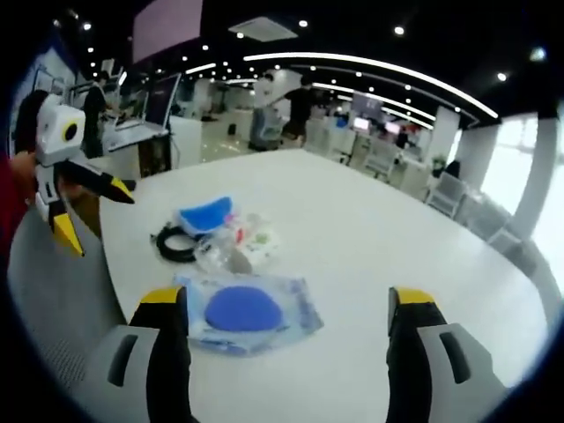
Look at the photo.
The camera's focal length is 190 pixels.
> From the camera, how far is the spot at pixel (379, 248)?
44.2 cm or so.
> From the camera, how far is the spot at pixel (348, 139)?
338.4 cm or so.
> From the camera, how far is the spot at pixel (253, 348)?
19.8 cm or so.
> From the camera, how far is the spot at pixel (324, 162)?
107.5 cm or so.
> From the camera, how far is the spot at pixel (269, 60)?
427.1 cm or so.
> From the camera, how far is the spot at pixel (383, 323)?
25.1 cm or so.
